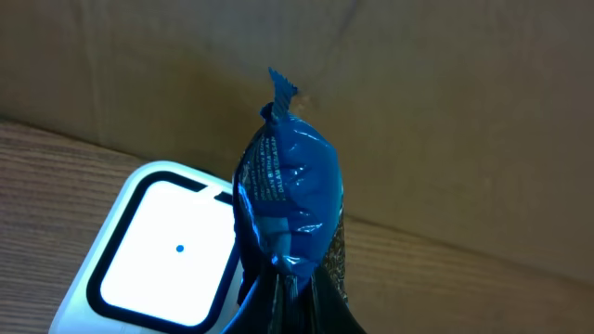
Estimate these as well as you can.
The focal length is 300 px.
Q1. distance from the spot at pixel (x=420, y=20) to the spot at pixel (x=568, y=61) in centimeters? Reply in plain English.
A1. About 9.9 cm, straight-line.

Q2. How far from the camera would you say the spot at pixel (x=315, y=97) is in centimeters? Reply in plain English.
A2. Roughly 22.0 cm from the viewpoint.

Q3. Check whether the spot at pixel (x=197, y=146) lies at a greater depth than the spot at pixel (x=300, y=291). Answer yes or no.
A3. yes

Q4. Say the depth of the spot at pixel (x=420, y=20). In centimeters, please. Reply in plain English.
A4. Its depth is about 17.0 cm.

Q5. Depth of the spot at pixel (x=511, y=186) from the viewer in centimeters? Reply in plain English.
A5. About 28.7 cm from the camera.

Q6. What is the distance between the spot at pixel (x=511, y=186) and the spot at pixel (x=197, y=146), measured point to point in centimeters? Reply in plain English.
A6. My estimate is 29.9 cm.

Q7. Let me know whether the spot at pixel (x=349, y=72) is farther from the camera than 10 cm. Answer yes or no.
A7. yes

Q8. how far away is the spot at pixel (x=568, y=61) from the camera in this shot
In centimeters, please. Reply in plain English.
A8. 18.3 cm or so.

